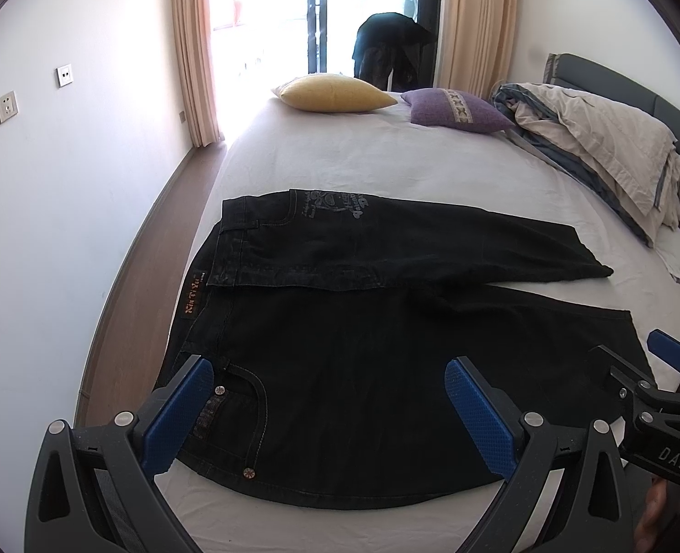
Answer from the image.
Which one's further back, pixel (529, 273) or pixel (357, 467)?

My answer is pixel (529, 273).

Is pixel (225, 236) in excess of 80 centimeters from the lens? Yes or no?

No

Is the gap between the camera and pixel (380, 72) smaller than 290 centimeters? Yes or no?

Yes

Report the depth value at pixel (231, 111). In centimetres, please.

Looks like 226.1 centimeters.

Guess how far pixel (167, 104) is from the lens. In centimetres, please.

Roughly 149.6 centimeters from the viewpoint.

